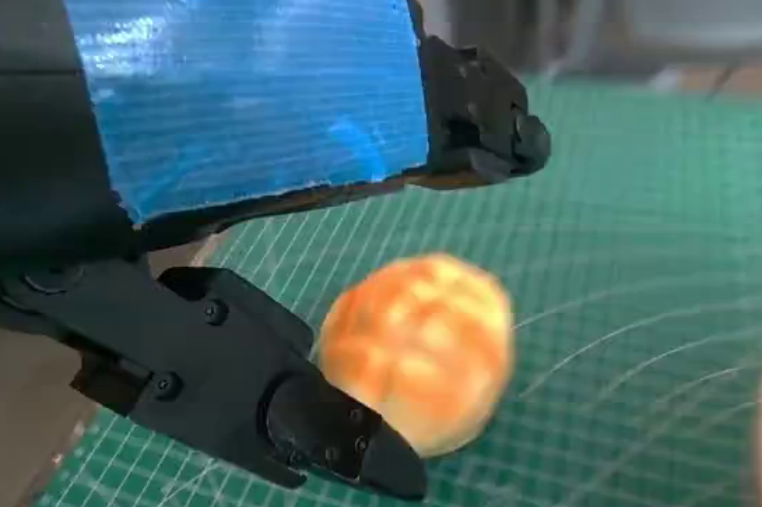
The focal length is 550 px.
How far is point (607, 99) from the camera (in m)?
0.344
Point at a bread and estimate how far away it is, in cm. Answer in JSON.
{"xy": [414, 338], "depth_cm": 18.2}
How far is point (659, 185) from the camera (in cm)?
29.2
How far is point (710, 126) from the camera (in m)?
0.320
